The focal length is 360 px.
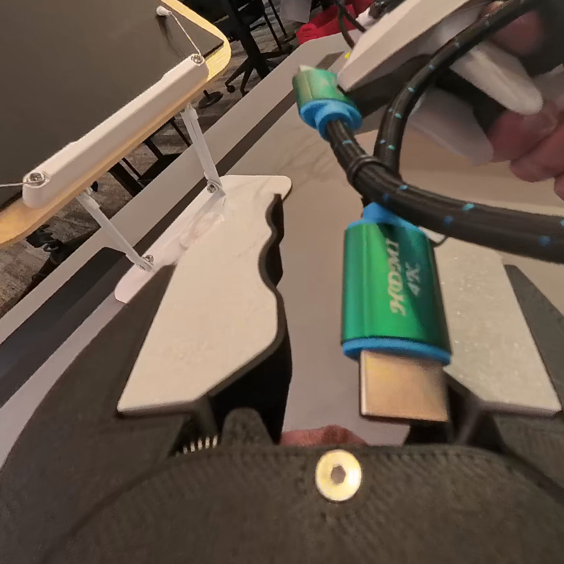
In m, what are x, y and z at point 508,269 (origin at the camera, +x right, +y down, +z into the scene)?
(0.057, -0.003, 0.082)

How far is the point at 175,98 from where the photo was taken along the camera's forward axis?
14.22 inches

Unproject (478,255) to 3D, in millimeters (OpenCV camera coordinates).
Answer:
(51, -7, 87)

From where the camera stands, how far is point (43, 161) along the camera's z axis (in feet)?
1.044

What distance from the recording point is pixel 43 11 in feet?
1.185

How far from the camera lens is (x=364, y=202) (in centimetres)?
9.5

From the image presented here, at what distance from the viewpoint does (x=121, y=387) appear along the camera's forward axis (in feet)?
0.241

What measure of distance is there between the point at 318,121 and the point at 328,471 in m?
0.088

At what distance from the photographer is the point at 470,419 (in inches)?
2.45

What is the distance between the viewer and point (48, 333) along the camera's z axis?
515mm

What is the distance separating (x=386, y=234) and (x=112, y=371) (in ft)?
0.193

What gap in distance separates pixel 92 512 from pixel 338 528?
31 millimetres

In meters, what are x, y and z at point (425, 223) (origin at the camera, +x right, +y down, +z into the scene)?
(0.029, -0.012, 0.067)

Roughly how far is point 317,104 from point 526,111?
2.93 inches

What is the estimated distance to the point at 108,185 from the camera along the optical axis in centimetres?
292.1

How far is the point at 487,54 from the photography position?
10.6 centimetres

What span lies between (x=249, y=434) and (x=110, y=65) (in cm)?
40.8
